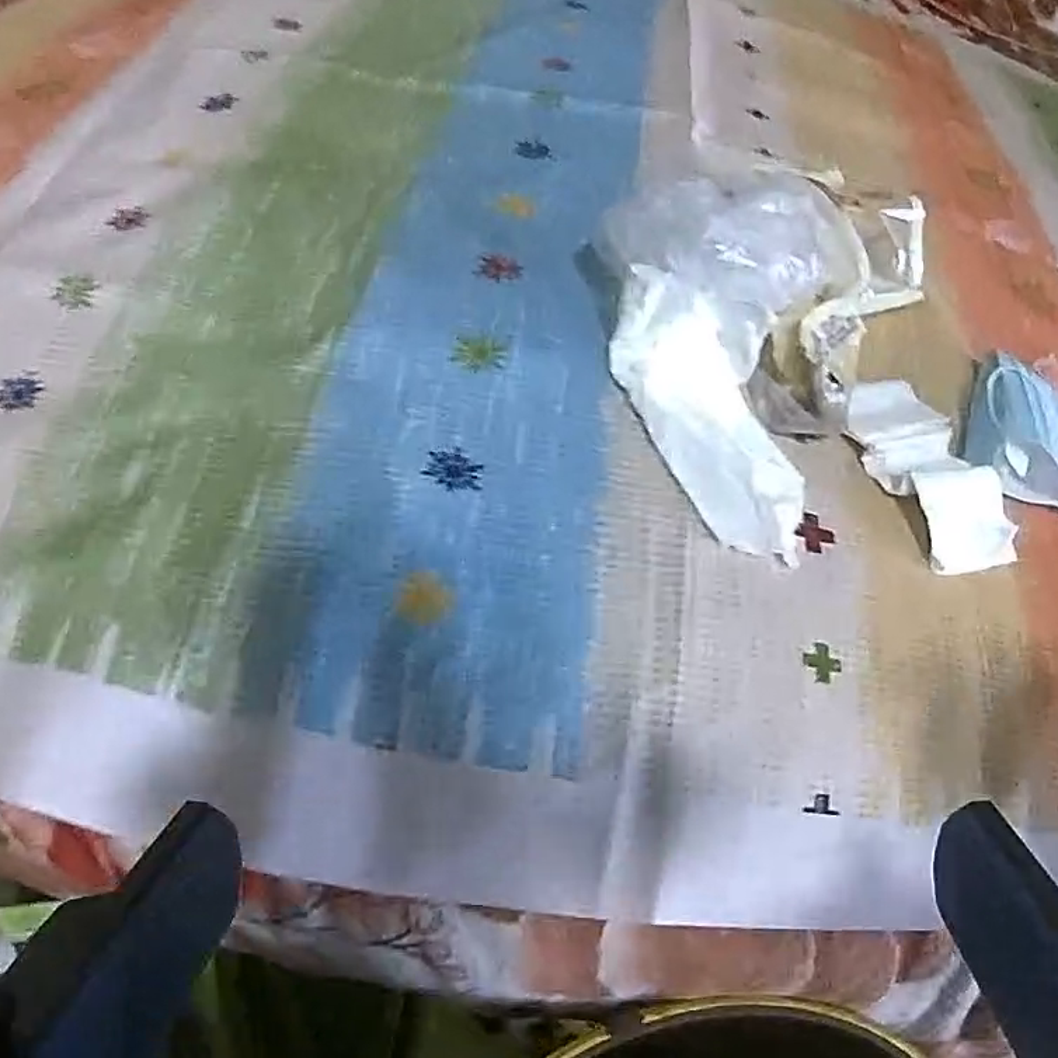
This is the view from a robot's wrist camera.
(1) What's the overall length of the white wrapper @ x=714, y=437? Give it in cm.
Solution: 12.8
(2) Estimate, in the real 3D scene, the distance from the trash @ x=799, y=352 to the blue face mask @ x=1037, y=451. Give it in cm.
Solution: 12.4
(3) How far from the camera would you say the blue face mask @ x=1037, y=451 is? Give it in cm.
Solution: 35.9
